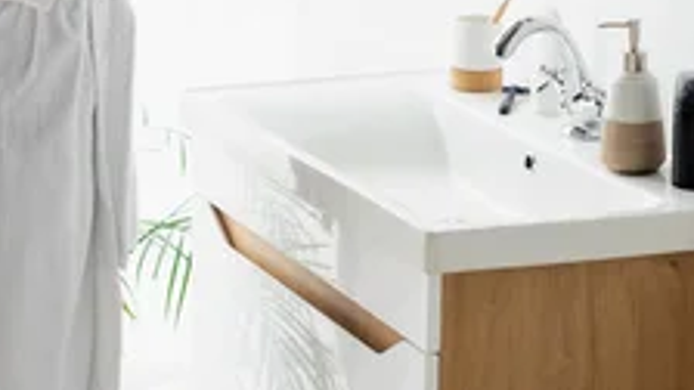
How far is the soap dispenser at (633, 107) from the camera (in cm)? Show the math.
Edge pixels: (634, 20), (633, 177)
Actual size ≈ 16.5 cm
Apparent size = √((634 − 633)² + (177 − 20)²) = 157 px
Focal length ≈ 2370 px
Distance from the camera = focal length × actual size ÷ apparent size = 2370 × 16.5 ÷ 157 = 249.1 cm
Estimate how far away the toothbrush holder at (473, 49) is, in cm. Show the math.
Edge pixels: (476, 13), (476, 94)
Actual size ≈ 10.0 cm
Apparent size = 94 − 13 = 81 px
Distance from the camera = focal length × actual size ÷ apparent size = 2370 × 10.0 ÷ 81 = 292.6 cm
